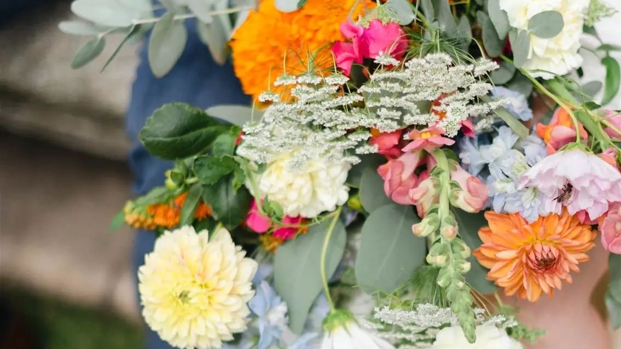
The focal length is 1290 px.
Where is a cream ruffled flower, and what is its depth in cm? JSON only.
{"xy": [196, 288], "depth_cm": 79.3}
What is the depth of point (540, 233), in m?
0.75
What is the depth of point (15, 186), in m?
1.45
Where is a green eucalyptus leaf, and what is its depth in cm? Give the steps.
Pixel: (306, 269)
Endpoints: (289, 326), (328, 220)
Apparent size = √((328 − 289)² + (326 − 220)²) = 113 px
True size ≈ 7.1 cm
Depth = focal length × true size / apparent size = 1290 × 7.1 / 113 = 81.1 cm
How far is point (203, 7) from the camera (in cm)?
88.0
